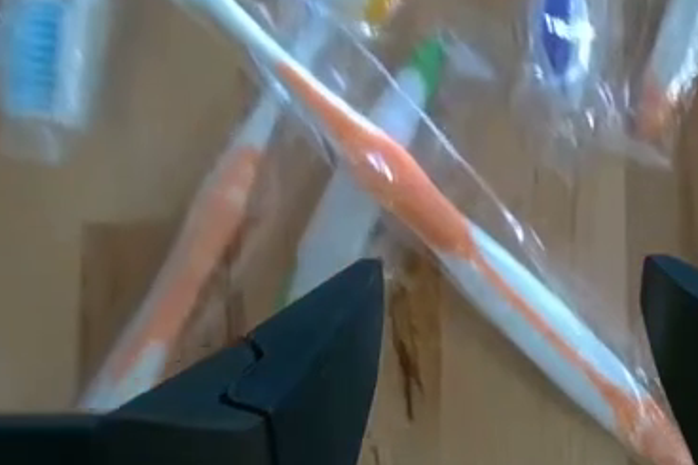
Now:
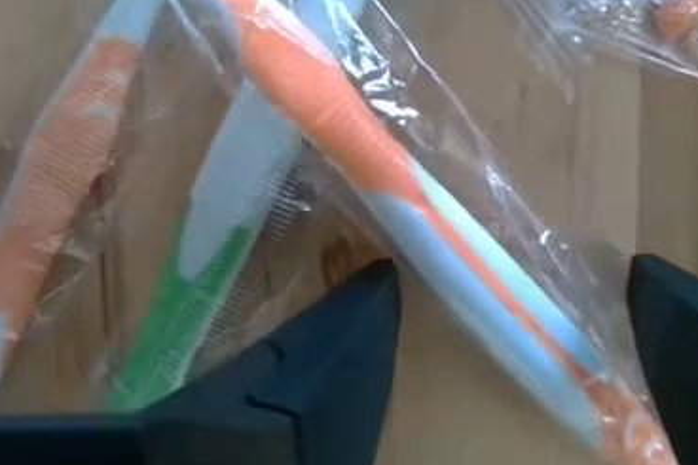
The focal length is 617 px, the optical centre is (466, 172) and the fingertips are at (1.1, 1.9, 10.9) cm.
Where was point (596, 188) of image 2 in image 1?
[594, 250]
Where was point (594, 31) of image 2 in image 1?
[587, 136]
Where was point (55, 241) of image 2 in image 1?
[201, 289]
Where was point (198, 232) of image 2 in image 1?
[302, 283]
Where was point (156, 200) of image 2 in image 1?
[268, 260]
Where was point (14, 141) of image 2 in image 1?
[176, 216]
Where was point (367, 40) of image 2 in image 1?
[422, 145]
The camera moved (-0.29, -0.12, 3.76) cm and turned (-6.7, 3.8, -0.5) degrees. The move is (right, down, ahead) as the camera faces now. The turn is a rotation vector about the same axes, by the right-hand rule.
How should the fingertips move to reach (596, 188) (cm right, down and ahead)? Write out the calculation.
In image 1: (594, 250)
Lens distortion: small
Without the rotation = (594, 250) rotated by (6.7, -3.8, 0.5) degrees = (551, 178)
Parallax in x = 551 - 596 = -45 px
Pixels from centre = 551 - 466 = 85 px
Depth = (focal length * move right - pixels from centre * move ahead) / parallax = (617 * (-0.29) - 85 * 3.76) / (-45) = (-178.93 - 319.6) / (-45) = -498.53 / (-45) = 11.1 cm
Right of the camera = (x - centre x) * depth / focal length = (596 - 466) * 11.1 / 617 = 2.3 cm
Down from the camera = (y - centre y) * depth / focal length = (188 - 172) * 11.1 / 617 = 0.3 cm
From the fingertips = (right, down, depth) - fingertips = (2.3, 0.3, 11.1) - (1.1, 1.9, 10.9) = (1.2, -1.6, 0.2) cm
Between the fingers? maybe
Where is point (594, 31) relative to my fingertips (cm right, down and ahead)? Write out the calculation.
In image 1: (587, 136)
Lens distortion: small
Without the rotation = (587, 136) rotated by (6.7, -3.8, 0.5) degrees = (547, 64)
Parallax in x = 547 - 594 = -47 px
Pixels from centre = 547 - 466 = 81 px
Depth = (focal length * move right - pixels from centre * move ahead) / parallax = (617 * (-0.29) - 81 * 3.76) / (-47) = (-178.93 - 304.56) / (-47) = -483.49 / (-47) = 10.3 cm
Right of the camera = (x - centre x) * depth / focal length = (594 - 466) * 10.3 / 617 = 2.1 cm
Down from the camera = (y - centre y) * depth / focal length = (31 - 172) * 10.3 / 617 = -2.4 cm
From the fingertips = (right, down, depth) - fingertips = (2.1, -2.4, 10.3) - (1.1, 1.9, 10.9) = (1.0, -4.3, -0.6) cm
Between the fingers? no
